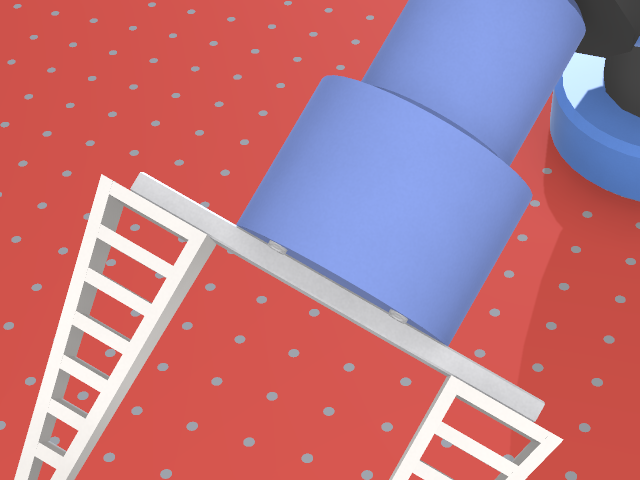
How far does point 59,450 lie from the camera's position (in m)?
0.336

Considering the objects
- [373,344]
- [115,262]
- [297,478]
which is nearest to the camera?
[297,478]

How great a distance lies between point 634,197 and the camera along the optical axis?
25.97 inches

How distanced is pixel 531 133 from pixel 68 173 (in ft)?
0.825

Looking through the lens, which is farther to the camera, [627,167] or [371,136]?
[627,167]

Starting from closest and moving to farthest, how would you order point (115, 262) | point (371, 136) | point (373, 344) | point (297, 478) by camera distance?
point (371, 136)
point (297, 478)
point (373, 344)
point (115, 262)

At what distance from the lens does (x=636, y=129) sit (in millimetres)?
652

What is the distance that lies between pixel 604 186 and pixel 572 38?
1.122ft

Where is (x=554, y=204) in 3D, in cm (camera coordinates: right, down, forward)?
(12.0, -1.8, 66.6)

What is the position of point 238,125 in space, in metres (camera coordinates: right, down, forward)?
(-0.045, -0.064, 0.722)

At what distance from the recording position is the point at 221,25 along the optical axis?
79.4 centimetres

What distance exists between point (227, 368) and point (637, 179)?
0.228 meters

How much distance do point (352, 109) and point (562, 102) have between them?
378 millimetres

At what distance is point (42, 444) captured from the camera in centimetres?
33.1

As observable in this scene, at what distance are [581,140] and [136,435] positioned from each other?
27.1cm

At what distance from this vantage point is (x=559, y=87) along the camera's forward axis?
0.682m

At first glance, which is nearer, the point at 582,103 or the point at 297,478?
the point at 297,478

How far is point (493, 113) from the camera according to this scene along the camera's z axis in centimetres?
32.4

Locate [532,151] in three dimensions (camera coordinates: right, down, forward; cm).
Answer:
(11.4, -4.7, 69.7)

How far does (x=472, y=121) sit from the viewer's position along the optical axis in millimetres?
322

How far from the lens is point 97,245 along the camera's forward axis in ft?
1.103

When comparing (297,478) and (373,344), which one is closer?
(297,478)

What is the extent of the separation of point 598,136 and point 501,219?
0.347 m
